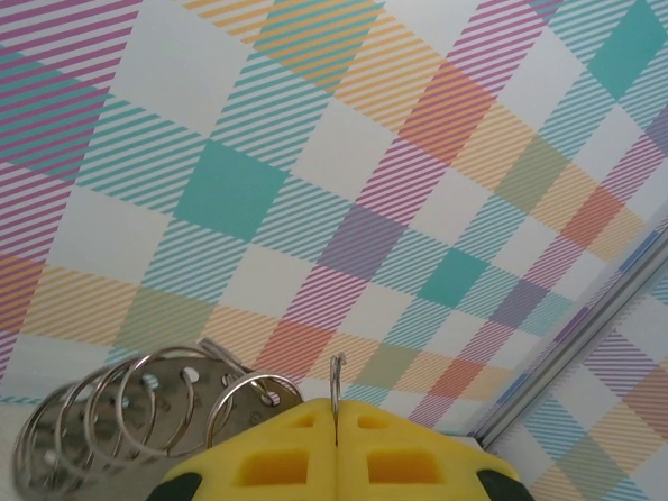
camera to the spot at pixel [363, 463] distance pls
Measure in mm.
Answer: 66 millimetres.
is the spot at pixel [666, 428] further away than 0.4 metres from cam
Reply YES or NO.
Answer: YES.
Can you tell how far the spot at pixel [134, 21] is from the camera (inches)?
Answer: 13.4 inches.
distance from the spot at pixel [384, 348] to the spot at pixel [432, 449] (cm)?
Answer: 61.2 centimetres.
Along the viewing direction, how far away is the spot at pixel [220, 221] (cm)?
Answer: 45.7 centimetres.
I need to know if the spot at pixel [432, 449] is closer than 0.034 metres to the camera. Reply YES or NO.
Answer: NO.
